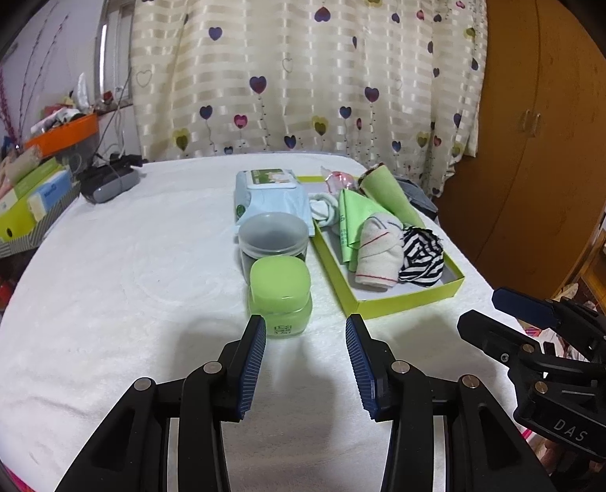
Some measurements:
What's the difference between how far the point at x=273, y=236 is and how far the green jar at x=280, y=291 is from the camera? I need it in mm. 58 mm.
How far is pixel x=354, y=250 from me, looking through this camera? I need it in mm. 273 mm.
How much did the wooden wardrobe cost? The photo doesn't show what the wardrobe cost, so I can't tell.
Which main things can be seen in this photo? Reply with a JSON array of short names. ["green jar", "clear plastic container", "light blue packet", "open box with rolled cloths", "white table covering", "heart-patterned curtain", "wooden wardrobe", "orange container", "black gripper"]
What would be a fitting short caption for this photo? Gripper facing household items on a white-covered surface
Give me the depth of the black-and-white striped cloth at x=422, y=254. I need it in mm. 268 mm.
